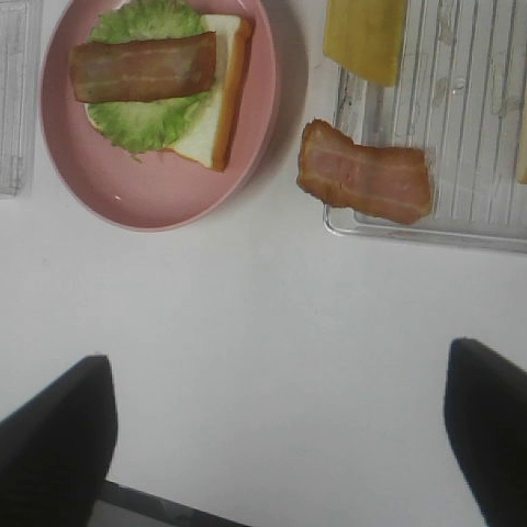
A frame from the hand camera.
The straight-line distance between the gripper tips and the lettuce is 33 cm.
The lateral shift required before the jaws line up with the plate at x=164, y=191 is 8 cm to the left.
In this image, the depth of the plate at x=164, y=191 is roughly 43 cm.
